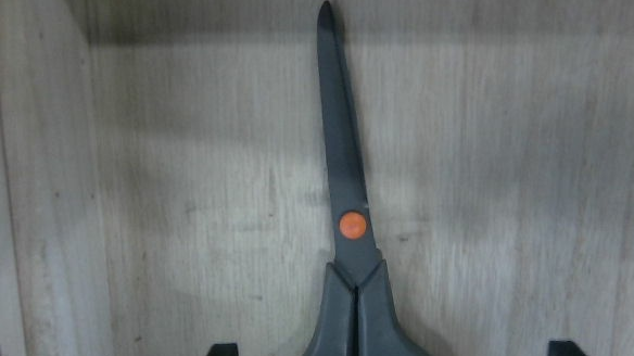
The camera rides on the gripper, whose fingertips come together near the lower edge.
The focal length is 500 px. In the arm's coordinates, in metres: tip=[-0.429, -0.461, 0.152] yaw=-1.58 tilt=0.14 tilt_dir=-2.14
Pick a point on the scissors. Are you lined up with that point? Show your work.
Scissors: at (358, 344)
Spot straight below the gripper: (374, 313)
Gap right in the image ≈ -0.005 m
Gap up in the image ≈ -0.013 m
Image right, in the arm's axes = (cos(yaw), sin(yaw)) = (cos(-1.58), sin(-1.58)) = (-0.009, -1.000)
Image up, in the arm's axes = (-sin(yaw), cos(yaw)) = (1.000, -0.009)
Move = gap right × image right + gap up × image up = -0.005 × (-0.009, -1.000) + (-0.013) × (1.000, -0.009) = (-0.013, 0.005) m
New position = tip + move = (-0.429, -0.461) + (-0.013, 0.005) = (-0.442, -0.456) m
Length of the move = √((-0.013)² + 0.005²) = 0.014 m
Lined up (within 0.02 m)? 0.014 < 0.02, so yes
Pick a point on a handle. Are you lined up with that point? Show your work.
Handle: at (387, 350)
Spot straight below the gripper: (374, 313)
Gap right in the image ≈ 0.005 m
Gap up in the image ≈ -0.014 m
Image right, in the arm's axes = (cos(yaw), sin(yaw)) = (cos(-1.58), sin(-1.58)) = (-0.009, -1.000)
Image up, in the arm's axes = (-sin(yaw), cos(yaw)) = (1.000, -0.009)
Move = gap right × image right + gap up × image up = 0.005 × (-0.009, -1.000) + (-0.014) × (1.000, -0.009) = (-0.014, -0.005) m
New position = tip + move = (-0.429, -0.461) + (-0.014, -0.005) = (-0.443, -0.466) m
Length of the move = √((-0.014)² + (-0.005)²) = 0.015 m
Lined up (within 0.02 m)? 0.015 < 0.02, so yes
